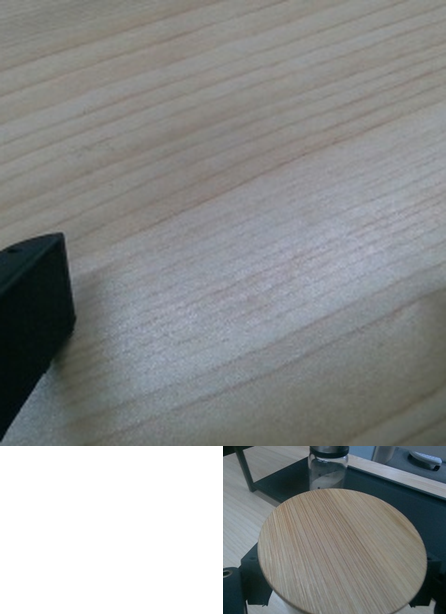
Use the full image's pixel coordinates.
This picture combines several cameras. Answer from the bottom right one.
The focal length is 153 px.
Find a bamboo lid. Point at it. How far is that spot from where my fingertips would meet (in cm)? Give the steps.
Where the fingertips would meet: pixel (330, 539), depth ≈ 11.2 cm
Bamboo lid: pixel (341, 551), depth ≈ 7.0 cm
Ahead = object depth - fingertip depth = 7.0 - 11.2 = -4.2 cm
Right of the fingertips ≈ 0.2 cm
Down from the fingertips ≈ 0.3 cm
Total distance = sqrt(ahead^2 + right^2 + down^2) = sqrt((-4.2)^2 + 0.2^2 + 0.3^2) = 4.2 cm
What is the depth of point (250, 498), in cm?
28.1
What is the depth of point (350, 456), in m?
0.404
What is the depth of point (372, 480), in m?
0.315
